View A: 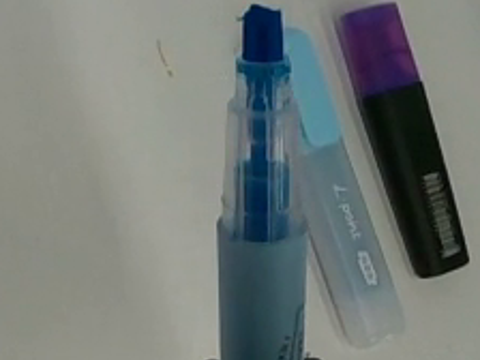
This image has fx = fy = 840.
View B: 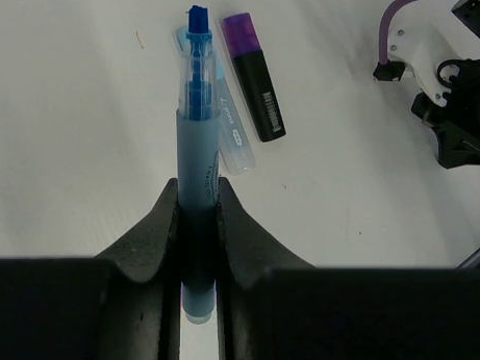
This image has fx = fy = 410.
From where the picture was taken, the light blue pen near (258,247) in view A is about 10.4 cm away.
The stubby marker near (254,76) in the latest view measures 2.6 cm across.
